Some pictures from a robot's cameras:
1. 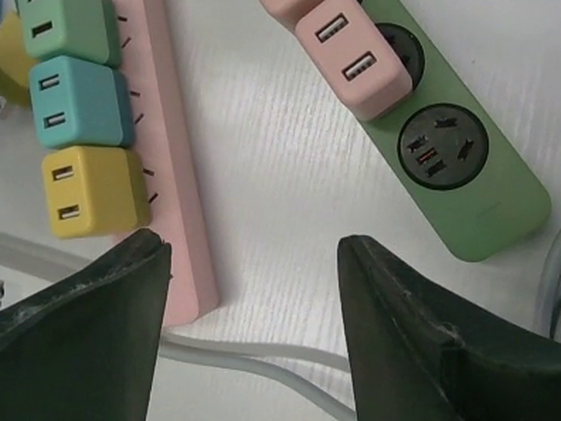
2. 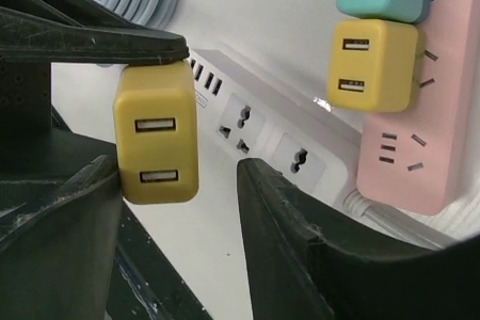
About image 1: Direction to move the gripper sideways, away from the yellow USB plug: right.
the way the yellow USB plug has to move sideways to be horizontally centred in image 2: right.
